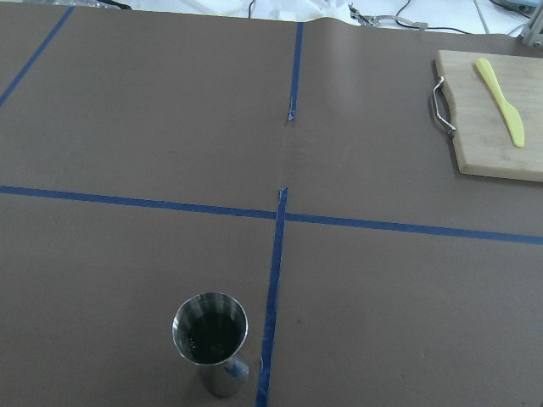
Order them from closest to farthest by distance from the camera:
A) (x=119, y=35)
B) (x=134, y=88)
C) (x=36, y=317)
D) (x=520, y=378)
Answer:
(x=520, y=378), (x=36, y=317), (x=134, y=88), (x=119, y=35)

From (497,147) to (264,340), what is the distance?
0.368 metres

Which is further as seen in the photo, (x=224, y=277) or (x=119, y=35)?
(x=119, y=35)

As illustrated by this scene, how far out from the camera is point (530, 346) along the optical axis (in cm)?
36.1

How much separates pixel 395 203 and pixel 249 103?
0.243 m

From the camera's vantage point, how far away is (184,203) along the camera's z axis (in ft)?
1.477

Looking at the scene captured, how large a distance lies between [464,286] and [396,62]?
0.372 metres

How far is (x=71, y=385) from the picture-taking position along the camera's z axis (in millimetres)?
336

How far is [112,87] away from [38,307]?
32.7 cm

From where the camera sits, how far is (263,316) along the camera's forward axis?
37.4 cm

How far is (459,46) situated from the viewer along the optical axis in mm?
635

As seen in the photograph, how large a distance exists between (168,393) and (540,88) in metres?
0.611

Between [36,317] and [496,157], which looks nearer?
[36,317]

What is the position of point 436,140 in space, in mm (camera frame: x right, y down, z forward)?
(215, -85, 515)

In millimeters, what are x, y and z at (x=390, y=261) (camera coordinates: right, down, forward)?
(124, 58, 410)

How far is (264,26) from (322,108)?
220mm

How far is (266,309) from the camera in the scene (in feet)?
1.243

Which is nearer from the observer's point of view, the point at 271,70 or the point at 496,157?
the point at 496,157

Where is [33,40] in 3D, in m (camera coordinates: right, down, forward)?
(-0.384, -0.267, 0.632)

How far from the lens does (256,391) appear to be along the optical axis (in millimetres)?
335

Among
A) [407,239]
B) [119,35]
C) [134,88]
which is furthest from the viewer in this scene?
[119,35]

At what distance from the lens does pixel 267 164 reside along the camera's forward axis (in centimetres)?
48.5

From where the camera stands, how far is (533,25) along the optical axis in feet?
2.018
